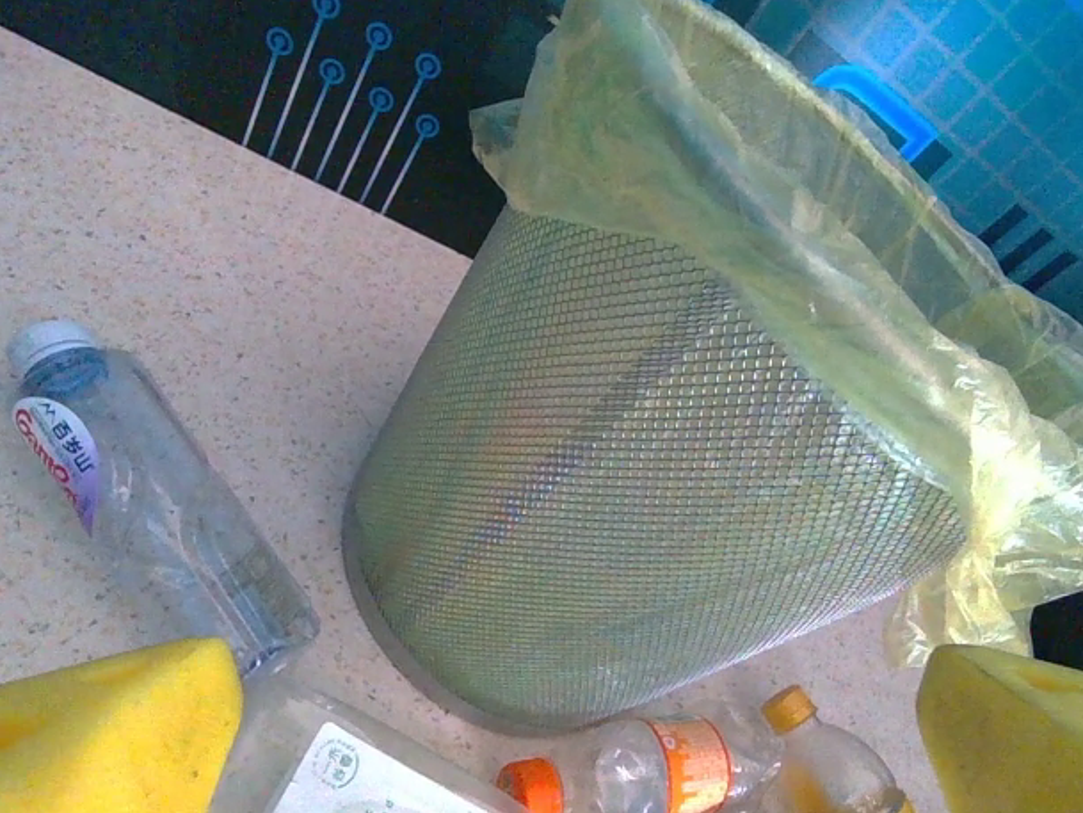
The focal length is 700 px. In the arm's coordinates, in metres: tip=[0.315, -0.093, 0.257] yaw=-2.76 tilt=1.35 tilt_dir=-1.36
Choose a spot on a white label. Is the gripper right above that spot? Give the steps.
White label: at (351, 799)
Going straight down, the gripper lands: below the image
Offset right in the image ≈ 0.037 m
Offset up in the image ≈ 0.043 m
Image right, in the arm's axes = (cos(yaw), sin(yaw)) = (cos(-2.76), sin(-2.76)) = (-0.928, -0.372)
Image up, in the arm's axes = (-sin(yaw), cos(yaw)) = (0.372, -0.928)
Move = offset right · image right + offset up · image up = 0.037 · (-0.928, -0.372) + 0.043 · (0.372, -0.928) = (-0.018, -0.054) m
Target = tip + move = (0.315, -0.093) + (-0.018, -0.054) = (0.297, -0.147) m
Distance to move = √((-0.018)² + (-0.054)²) = 0.057 m
Lined up (within 0.02 m)? 0.057 ≥ 0.02, so no
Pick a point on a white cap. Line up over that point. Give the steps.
White cap: at (40, 340)
Going straight down, the gripper lands: below the image
Offset right in the image ≈ -0.141 m
Offset up in the image ≈ 0.192 m
Image right, in the arm's axes = (cos(yaw), sin(yaw)) = (cos(-2.76), sin(-2.76)) = (-0.928, -0.372)
Image up, in the arm's axes = (-sin(yaw), cos(yaw)) = (0.372, -0.928)
Move = offset right · image right + offset up · image up = -0.141 · (-0.928, -0.372) + 0.192 · (0.372, -0.928) = (0.202, -0.126) m
Target = tip + move = (0.315, -0.093) + (0.202, -0.126) = (0.517, -0.219) m
Distance to move = √(0.202² + (-0.126)²) = 0.238 m
Already lined up (within 0.02 m)? 0.238 ≥ 0.02, so no
